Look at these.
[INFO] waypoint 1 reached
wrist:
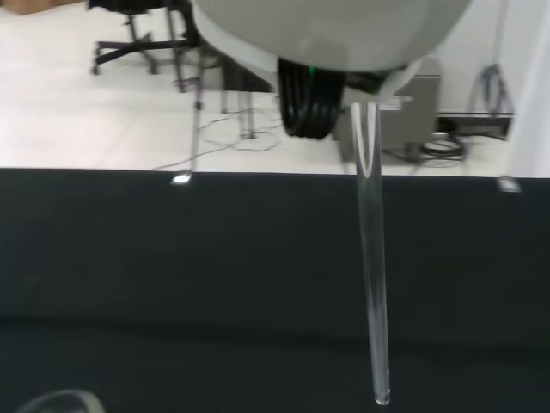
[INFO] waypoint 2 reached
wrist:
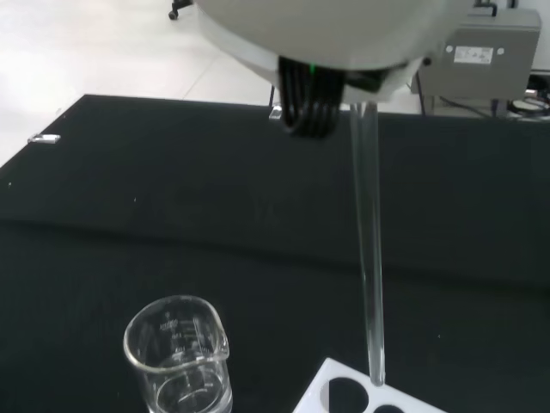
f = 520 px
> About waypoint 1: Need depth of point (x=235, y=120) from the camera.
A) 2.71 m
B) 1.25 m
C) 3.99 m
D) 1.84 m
A
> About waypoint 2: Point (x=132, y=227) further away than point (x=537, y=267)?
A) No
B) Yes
B
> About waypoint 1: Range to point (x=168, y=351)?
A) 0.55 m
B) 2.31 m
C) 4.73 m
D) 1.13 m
A
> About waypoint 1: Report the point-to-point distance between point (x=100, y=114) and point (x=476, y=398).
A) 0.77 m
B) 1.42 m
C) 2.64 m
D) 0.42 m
C
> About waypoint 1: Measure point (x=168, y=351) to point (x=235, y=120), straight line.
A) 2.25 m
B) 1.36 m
A
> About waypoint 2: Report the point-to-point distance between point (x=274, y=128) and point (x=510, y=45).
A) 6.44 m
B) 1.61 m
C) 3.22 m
B
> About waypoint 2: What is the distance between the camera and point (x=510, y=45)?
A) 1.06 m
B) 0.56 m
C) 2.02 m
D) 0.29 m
C
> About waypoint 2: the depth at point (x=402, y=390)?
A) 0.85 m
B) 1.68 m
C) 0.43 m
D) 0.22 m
C
